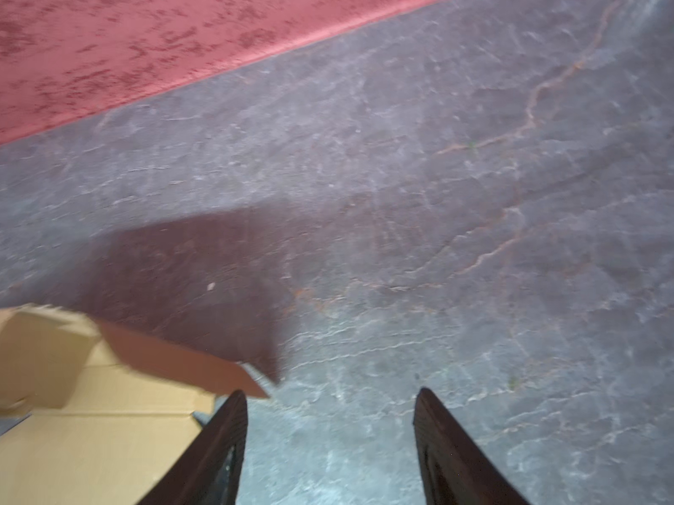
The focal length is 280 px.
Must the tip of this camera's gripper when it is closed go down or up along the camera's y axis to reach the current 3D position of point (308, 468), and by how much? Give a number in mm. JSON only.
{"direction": "down", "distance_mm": 98}

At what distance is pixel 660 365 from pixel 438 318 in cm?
12.5

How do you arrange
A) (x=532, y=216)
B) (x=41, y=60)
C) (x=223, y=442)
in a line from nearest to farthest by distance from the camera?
(x=223, y=442), (x=532, y=216), (x=41, y=60)

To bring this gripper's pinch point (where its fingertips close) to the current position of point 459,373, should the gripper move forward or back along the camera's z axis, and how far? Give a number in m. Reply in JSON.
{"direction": "forward", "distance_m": 0.108}

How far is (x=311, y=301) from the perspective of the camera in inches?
9.69

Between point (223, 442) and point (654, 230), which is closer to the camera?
point (223, 442)

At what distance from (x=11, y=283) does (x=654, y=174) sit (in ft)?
2.206

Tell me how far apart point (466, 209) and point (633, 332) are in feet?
0.410

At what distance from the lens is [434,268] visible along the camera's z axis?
0.230 meters

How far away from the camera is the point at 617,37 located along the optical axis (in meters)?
0.251

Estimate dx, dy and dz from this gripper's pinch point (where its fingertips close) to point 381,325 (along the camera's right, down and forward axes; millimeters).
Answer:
(39, 5, 131)

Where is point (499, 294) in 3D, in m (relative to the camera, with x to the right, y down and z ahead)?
(0.118, 0.028, 0.213)

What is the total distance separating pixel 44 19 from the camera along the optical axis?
329 millimetres

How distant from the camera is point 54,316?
0.148 metres

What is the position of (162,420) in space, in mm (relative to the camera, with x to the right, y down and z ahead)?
(-151, 135, 243)

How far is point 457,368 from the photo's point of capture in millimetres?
205

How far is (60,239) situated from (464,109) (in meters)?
0.500

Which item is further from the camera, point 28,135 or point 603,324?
point 28,135

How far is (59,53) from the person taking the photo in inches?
14.50

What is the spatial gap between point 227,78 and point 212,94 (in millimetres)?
29

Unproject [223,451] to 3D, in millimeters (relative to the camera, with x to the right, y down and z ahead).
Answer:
(-30, 49, 74)

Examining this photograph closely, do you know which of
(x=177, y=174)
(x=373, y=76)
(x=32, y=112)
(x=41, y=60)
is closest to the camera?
(x=373, y=76)

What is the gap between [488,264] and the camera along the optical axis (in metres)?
0.221

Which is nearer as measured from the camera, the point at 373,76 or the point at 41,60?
the point at 373,76

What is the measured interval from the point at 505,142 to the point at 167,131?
0.396 metres

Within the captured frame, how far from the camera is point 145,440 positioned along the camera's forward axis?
9.48 inches

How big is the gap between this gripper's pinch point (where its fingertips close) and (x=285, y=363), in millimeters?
150
